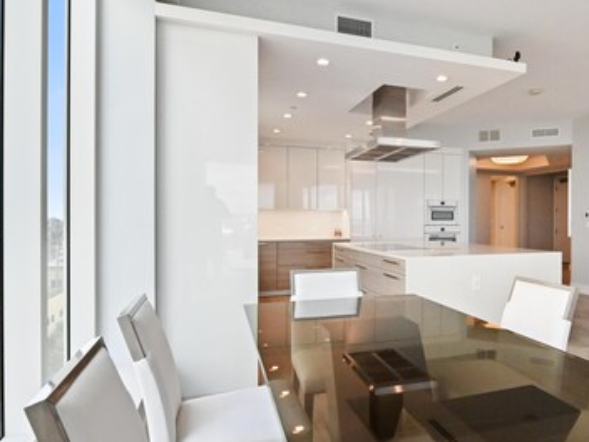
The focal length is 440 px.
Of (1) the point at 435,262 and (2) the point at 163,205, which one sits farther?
(1) the point at 435,262

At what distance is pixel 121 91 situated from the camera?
9.17ft

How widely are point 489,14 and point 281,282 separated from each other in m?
4.83

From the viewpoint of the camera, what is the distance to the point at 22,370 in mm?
1827

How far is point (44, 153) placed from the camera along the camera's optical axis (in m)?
1.85

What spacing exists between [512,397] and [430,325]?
88 cm

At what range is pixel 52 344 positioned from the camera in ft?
7.23

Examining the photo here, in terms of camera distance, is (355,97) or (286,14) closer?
(286,14)

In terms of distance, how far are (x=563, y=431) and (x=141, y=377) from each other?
1173 mm

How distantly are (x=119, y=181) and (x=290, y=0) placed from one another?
5.70ft

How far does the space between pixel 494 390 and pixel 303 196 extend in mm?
6064

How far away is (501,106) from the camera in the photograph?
567 centimetres

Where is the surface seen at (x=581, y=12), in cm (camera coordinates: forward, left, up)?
(299, -213, 155)

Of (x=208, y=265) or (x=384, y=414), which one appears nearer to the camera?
(x=384, y=414)

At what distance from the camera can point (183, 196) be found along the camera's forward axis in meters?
2.93

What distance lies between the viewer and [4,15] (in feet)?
5.87

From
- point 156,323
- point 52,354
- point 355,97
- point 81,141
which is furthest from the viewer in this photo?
point 355,97

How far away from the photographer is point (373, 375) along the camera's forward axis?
4.43ft

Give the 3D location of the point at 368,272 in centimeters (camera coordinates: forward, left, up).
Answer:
(445, -79, -53)

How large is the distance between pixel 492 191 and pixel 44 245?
10426mm

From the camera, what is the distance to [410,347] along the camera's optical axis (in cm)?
164

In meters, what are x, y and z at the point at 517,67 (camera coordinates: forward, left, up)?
(3.33, -1.81, 1.24)

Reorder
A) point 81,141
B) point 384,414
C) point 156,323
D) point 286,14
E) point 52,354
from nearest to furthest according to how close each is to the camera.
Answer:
point 384,414 → point 156,323 → point 52,354 → point 81,141 → point 286,14
